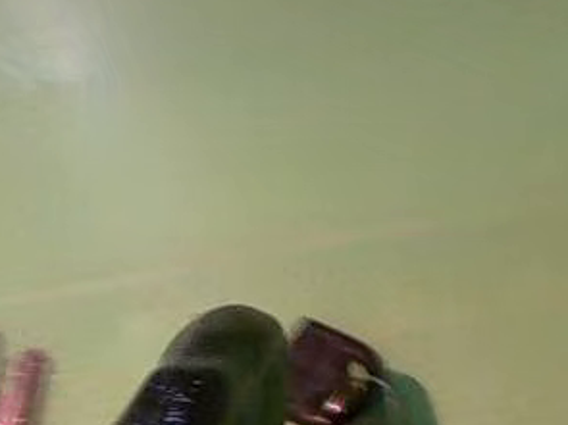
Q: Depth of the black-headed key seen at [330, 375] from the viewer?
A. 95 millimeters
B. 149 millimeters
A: B.
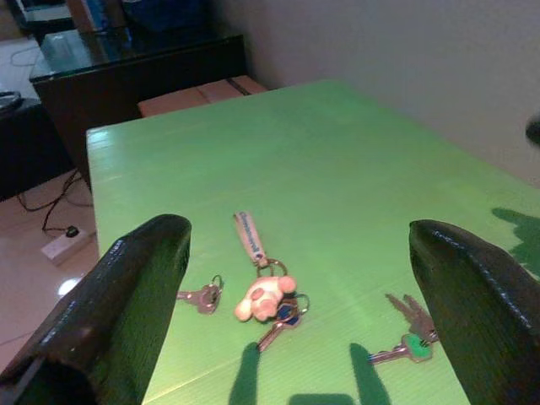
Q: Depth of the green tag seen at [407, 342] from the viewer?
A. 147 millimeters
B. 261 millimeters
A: B.
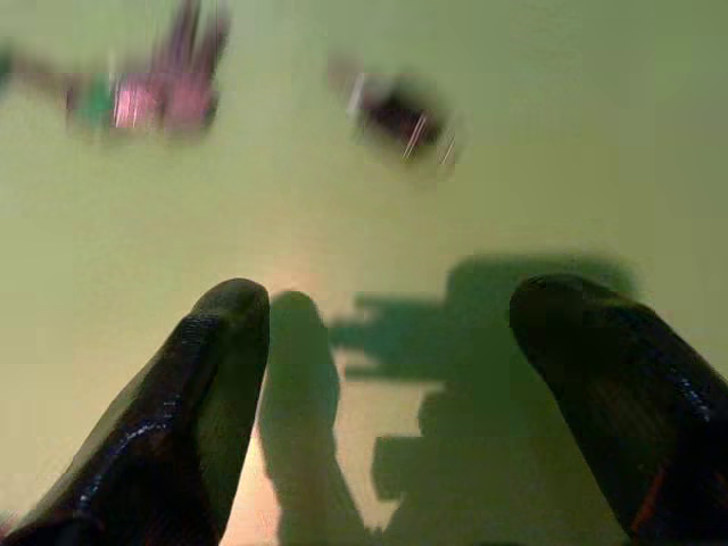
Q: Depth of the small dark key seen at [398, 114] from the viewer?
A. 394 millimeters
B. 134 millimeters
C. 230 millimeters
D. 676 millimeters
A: B.
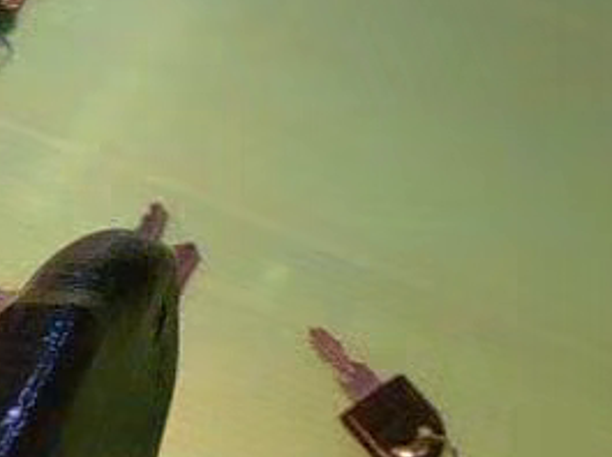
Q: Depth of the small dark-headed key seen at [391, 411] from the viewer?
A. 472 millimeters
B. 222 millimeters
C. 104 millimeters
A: B.
